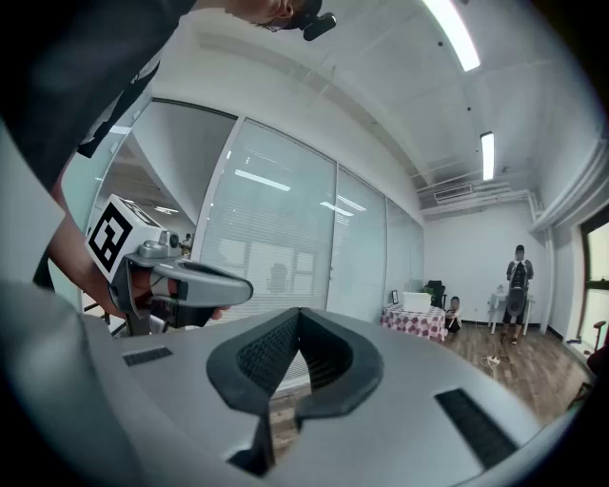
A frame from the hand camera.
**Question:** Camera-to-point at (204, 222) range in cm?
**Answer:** 84.5 centimeters.

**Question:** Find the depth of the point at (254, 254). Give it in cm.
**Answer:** 103.7 centimeters.

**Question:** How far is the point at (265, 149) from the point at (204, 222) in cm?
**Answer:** 80.6 centimeters.

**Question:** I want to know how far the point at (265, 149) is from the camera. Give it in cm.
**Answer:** 112.9 centimeters.

